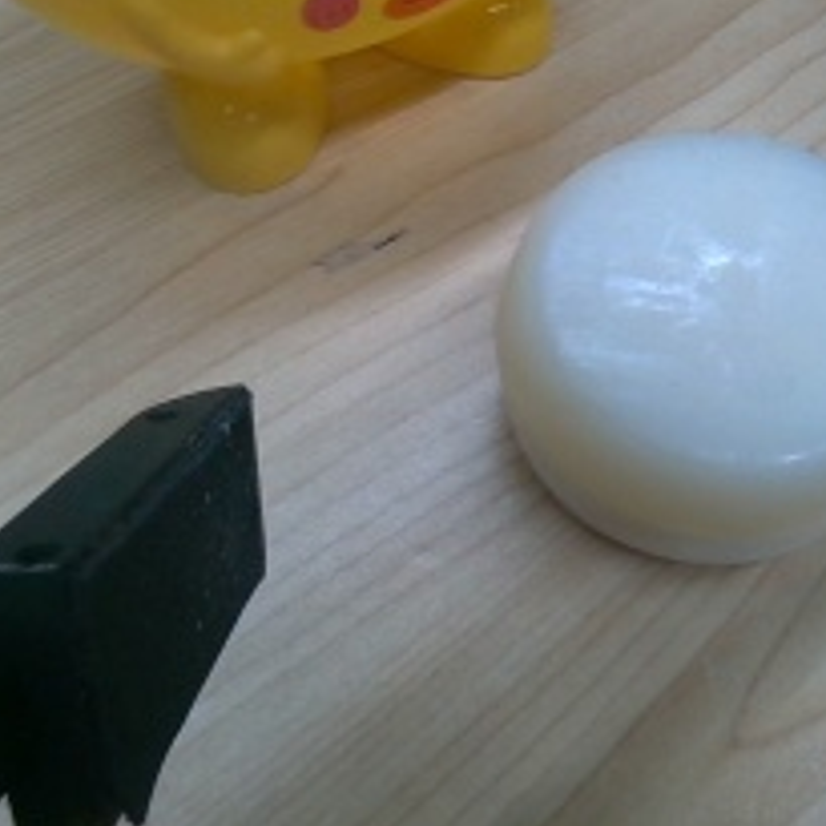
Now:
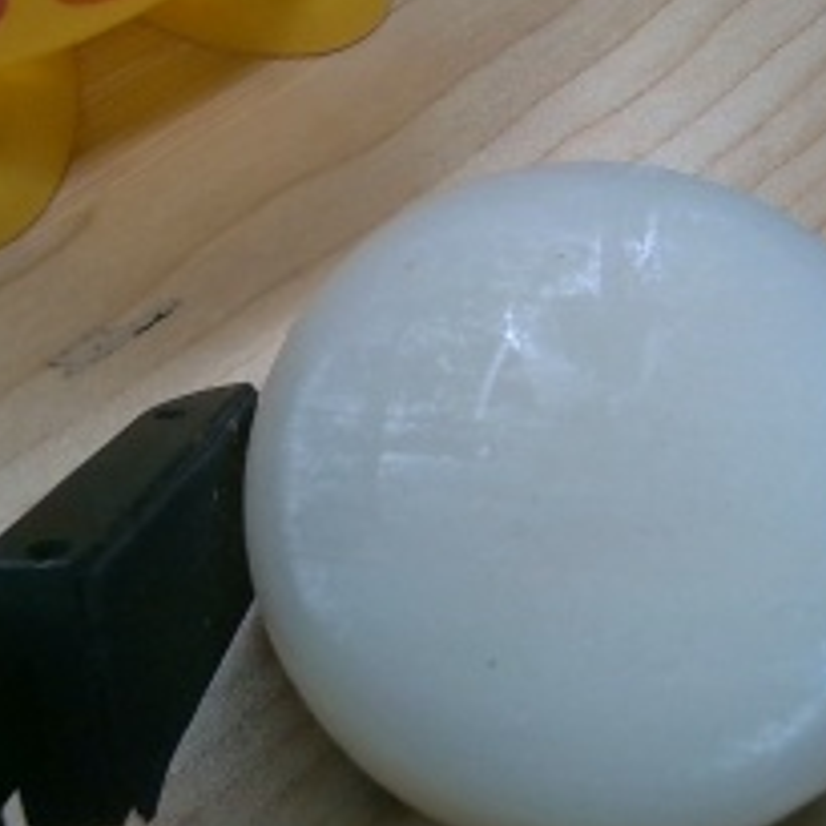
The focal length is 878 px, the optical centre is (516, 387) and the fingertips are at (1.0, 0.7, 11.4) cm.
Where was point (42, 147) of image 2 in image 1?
[312, 121]
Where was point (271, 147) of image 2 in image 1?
[466, 135]
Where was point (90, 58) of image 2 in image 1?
[337, 68]
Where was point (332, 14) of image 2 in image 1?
[511, 50]
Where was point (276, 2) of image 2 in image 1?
[473, 38]
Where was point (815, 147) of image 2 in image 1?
out of view
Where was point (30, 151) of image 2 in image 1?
[308, 122]
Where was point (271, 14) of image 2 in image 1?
[470, 46]
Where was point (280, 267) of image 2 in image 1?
[475, 213]
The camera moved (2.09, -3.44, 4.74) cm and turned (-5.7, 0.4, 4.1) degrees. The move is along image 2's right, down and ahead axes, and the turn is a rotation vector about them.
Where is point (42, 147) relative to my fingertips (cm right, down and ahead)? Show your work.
Match in image 1: (312, 121)
Lens distortion: small
Without the rotation = (312, 121) rotated by (5.7, -0.4, -4.1) degrees = (276, 38)
Disparity in x = 276 - 42 = 234 px
Pixels from centre = 276 - 516 = -240 px
Depth = (focal length × move right - pixels from centre × move ahead) / disparity = (878 × 2.09 - (-240) × 4.74) / 234 = (1835.02 - (-1137.6)) / 234 = 2972.62 / 234 = 12.7 cm
Right of the camera = (x - centre x) × depth / focal length = (42 - 516) × 12.7 / 878 = -6.9 cm
Down from the camera = (y - centre y) × depth / focal length = (147 - 387) × 12.7 / 878 = -3.5 cm
From the fingertips = (right, down, depth) - fingertips = (-6.9, -3.5, 12.7) - (1.0, 0.7, 11.4) = (-7.9, -4.2, 1.3) cm
If I closed now, would that point be between the fingertips? no
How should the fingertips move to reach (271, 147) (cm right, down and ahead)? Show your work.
Match in image 1: (466, 135)
Lens distortion: small
Without the rotation = (466, 135) rotated by (5.7, -0.4, -4.1) degrees = (436, 42)
Disparity in x = 436 - 271 = 165 px
Pixels from centre = 436 - 516 = -80 px
Depth = (focal length × move right - pixels from centre × move ahead) / disparity = (878 × 2.09 - (-80) × 4.74) / 165 = (1835.02 - (-379.2)) / 165 = 2214.22 / 165 = 13.4 cm
Right of the camera = (x - centre x) × depth / focal length = (271 - 516) × 13.4 / 878 = -3.7 cm
Down from the camera = (y - centre y) × depth / focal length = (147 - 387) × 13.4 / 878 = -3.7 cm
From the fingertips = (right, down, depth) - fingertips = (-3.7, -3.7, 13.4) - (1.0, 0.7, 11.4) = (-4.7, -4.4, 2.0) cm
If I closed now, would that point be between the fingertips? no
